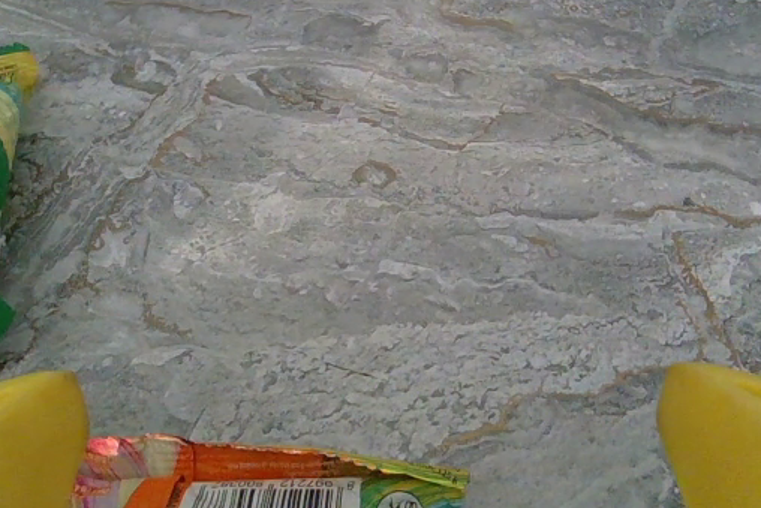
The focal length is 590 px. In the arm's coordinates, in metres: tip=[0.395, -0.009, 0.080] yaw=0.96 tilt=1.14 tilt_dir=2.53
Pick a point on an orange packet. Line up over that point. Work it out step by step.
Orange packet: pixel (276, 498)
Where the gripper would land: (377, 464)
Offset right in the image ≈ -0.021 m
Offset up in the image ≈ -0.007 m
Image right, in the arm's axes = (cos(yaw), sin(yaw)) = (cos(0.96), sin(0.96)) = (0.574, 0.819)
Image up, in the arm's axes = (-sin(yaw), cos(yaw)) = (-0.819, 0.574)
Move = offset right * image right + offset up * image up = -0.021 * (0.574, 0.819) + (-0.007) * (-0.819, 0.574) = (-0.006, -0.021) m
Target = tip + move = (0.395, -0.009) + (-0.006, -0.021) = (0.389, -0.030) m
Distance to move = sqrt((-0.006)^2 + (-0.021)^2) = 0.022 m
Already lined up (within 0.02 m)? 0.022 >= 0.02, so no
